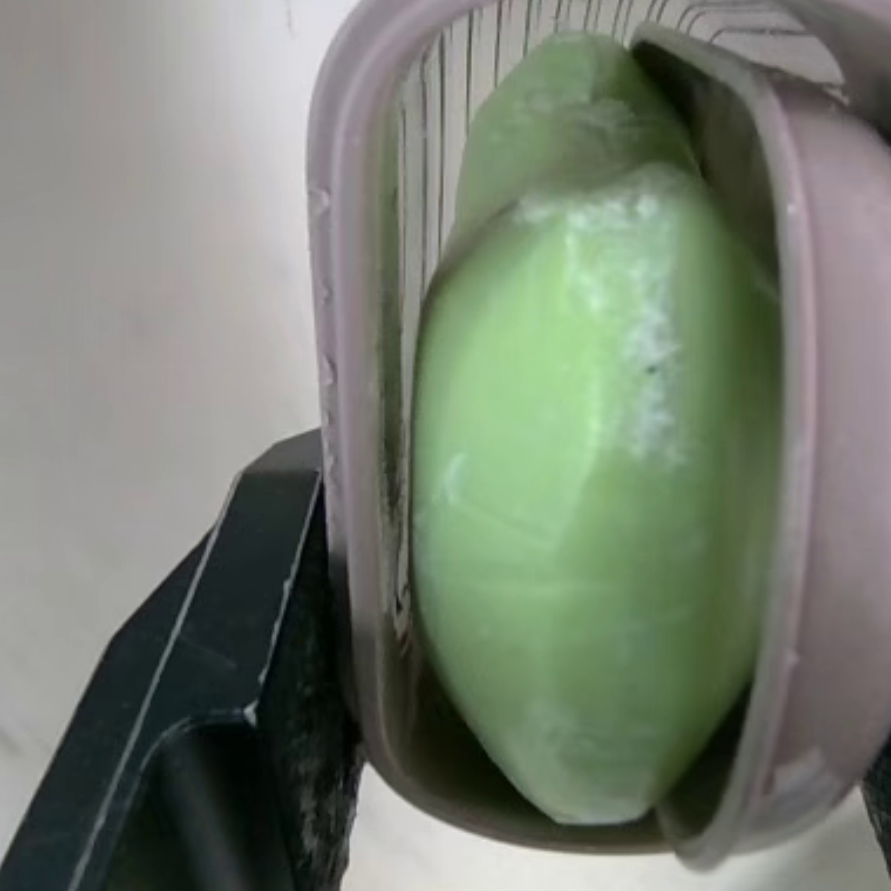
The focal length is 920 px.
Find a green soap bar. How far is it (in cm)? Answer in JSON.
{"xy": [592, 500], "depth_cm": 5.5}
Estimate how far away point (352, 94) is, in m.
0.06
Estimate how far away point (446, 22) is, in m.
0.06
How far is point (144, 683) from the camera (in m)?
0.06
